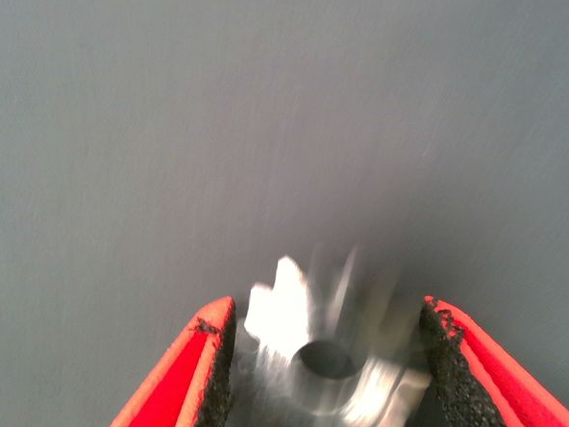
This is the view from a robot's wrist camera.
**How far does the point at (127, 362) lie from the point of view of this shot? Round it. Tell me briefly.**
It's roughly 0.10 m from the lens.

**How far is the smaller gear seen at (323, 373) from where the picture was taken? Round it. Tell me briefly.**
0.08 m from the camera.

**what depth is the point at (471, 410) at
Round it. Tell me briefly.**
Its depth is about 0.07 m.

